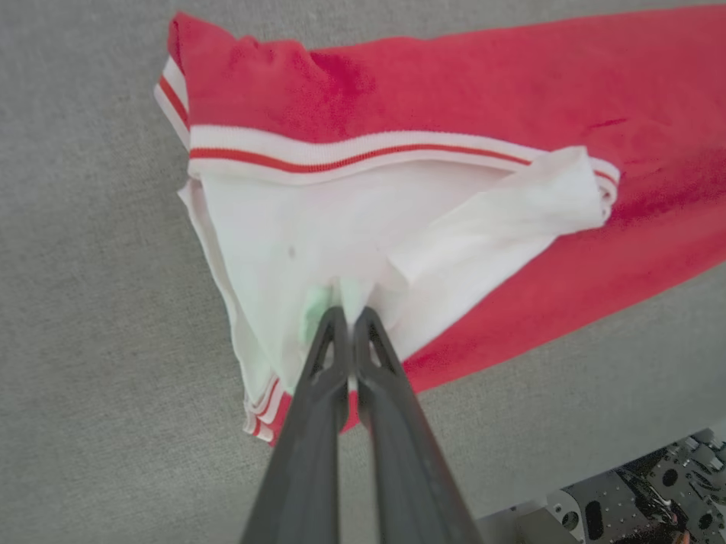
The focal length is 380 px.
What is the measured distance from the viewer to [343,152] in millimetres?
145

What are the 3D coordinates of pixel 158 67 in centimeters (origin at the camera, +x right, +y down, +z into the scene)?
(-9.4, -9.5, 16.4)

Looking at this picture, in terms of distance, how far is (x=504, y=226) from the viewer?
0.485 ft

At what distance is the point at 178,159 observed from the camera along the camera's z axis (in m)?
0.167

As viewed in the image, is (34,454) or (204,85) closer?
(204,85)

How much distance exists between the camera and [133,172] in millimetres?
166

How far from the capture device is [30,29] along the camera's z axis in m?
0.158

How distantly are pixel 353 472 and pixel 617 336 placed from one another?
0.524 ft

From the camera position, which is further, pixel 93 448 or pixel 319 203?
pixel 93 448

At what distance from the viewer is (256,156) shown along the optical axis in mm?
136

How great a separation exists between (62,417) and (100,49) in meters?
0.175

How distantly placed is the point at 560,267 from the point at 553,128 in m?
0.063

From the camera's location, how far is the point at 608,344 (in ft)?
0.677

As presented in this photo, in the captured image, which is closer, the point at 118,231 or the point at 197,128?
the point at 197,128

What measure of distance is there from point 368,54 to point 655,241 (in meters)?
0.164

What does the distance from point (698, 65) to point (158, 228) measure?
27.3cm

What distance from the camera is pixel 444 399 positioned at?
0.655 feet

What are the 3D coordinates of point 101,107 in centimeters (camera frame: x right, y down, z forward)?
(-12.0, -7.6, 16.3)

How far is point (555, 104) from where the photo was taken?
165 millimetres

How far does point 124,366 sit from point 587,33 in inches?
10.68

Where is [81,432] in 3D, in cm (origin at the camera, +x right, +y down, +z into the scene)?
(-13.6, 7.8, 17.5)
